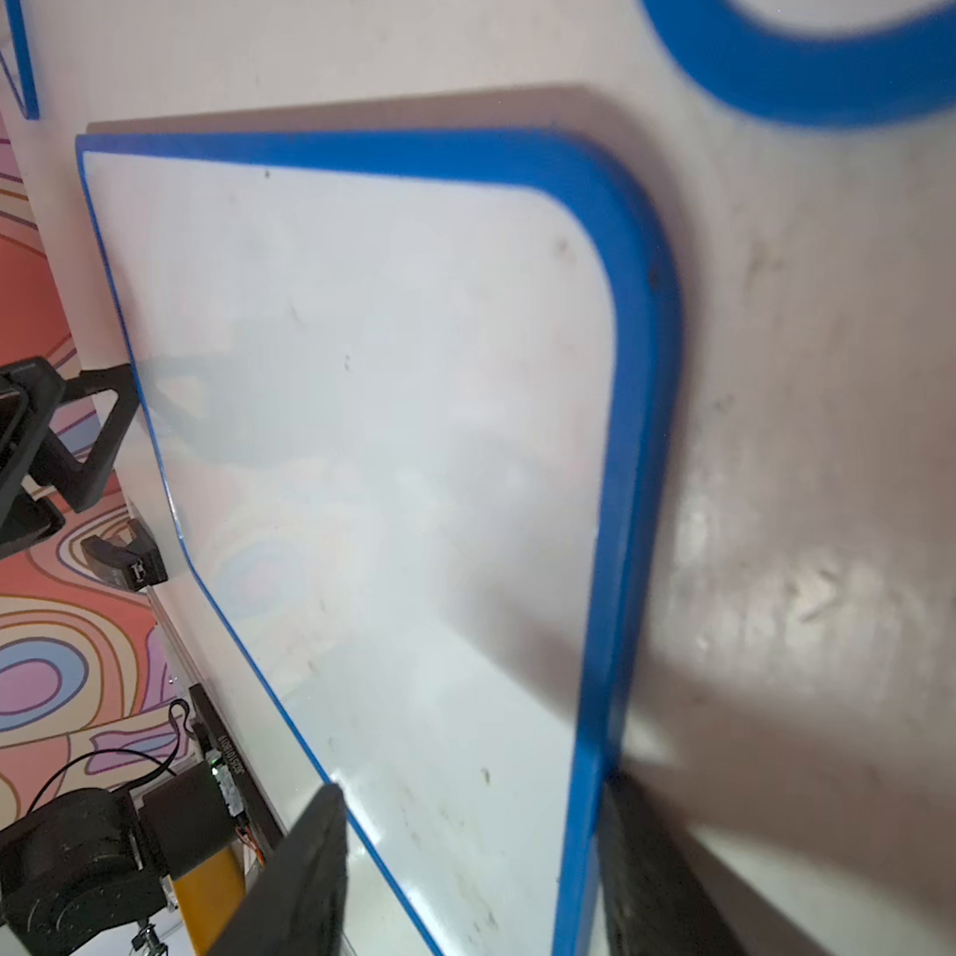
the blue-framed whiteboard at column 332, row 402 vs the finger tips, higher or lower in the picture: Higher.
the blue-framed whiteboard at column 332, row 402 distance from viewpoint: 12.6 centimeters.
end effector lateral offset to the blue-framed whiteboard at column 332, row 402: 3.2 centimeters left.
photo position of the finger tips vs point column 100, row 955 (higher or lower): Higher.
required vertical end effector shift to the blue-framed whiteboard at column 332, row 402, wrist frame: 4.5 centimeters up.
